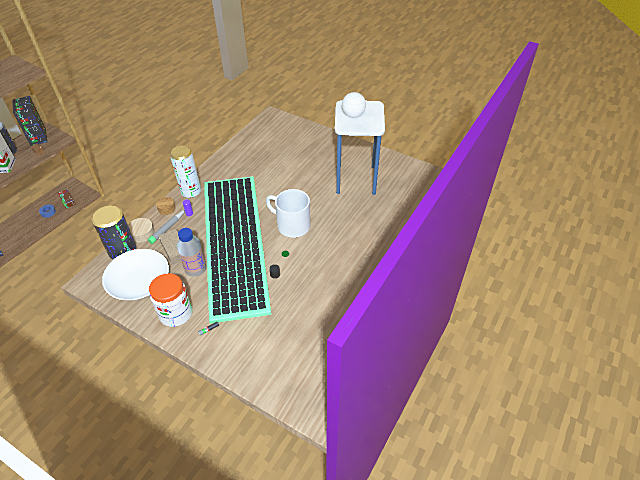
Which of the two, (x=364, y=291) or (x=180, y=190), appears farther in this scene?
(x=180, y=190)

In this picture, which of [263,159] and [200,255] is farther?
[263,159]

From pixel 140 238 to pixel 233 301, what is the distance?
0.999ft

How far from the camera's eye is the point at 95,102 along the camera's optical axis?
9.216 ft

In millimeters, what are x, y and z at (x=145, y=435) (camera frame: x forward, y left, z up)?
(1624, 539, -604)

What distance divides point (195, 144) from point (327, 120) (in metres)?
0.673

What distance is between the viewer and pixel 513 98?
1081mm

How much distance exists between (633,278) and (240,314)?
1.634 metres

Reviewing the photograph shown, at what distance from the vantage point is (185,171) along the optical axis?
1.289 metres

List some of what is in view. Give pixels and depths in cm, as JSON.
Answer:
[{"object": "cylinder", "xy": [165, 206], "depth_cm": 130.9}, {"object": "marker", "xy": [165, 227], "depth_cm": 127.1}]

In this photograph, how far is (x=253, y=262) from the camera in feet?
3.918

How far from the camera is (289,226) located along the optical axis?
48.75 inches

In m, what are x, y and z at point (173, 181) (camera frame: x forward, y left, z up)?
(2.391, 0.666, 0.266)

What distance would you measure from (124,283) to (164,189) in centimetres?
125.2

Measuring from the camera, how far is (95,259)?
4.023 ft

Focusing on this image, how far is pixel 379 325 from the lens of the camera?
779 millimetres

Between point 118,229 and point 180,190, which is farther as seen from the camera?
point 180,190

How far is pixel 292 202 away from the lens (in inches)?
50.67
